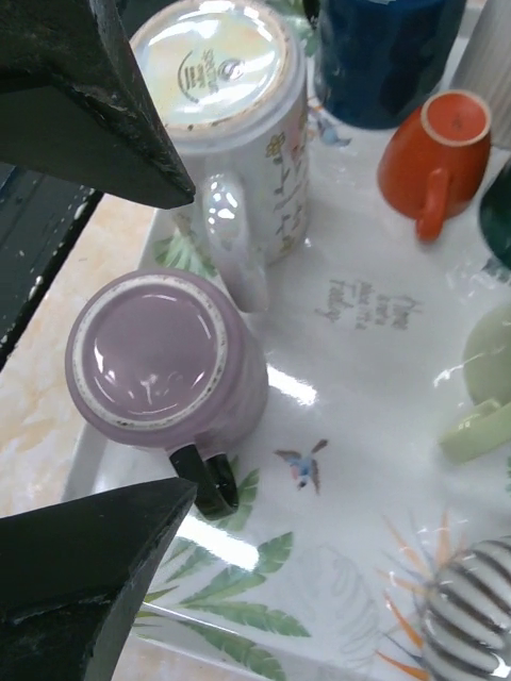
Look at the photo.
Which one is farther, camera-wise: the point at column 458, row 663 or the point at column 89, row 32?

point at column 458, row 663

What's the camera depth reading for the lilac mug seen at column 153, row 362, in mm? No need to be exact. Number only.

201

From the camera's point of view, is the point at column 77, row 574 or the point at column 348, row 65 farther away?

point at column 348, row 65

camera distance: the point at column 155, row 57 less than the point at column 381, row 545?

yes

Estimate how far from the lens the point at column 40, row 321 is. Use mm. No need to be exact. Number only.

309

